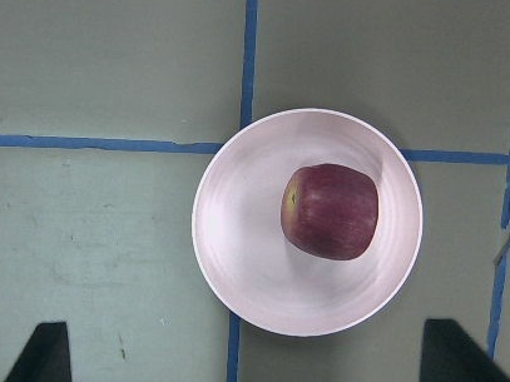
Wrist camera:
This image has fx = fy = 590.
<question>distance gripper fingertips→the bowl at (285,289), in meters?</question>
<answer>approximately 0.376 metres</answer>
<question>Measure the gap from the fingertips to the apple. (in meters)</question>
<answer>approximately 0.294 metres</answer>
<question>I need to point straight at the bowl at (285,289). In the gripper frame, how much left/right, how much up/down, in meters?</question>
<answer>0.055 metres to the right, 0.122 metres down</answer>
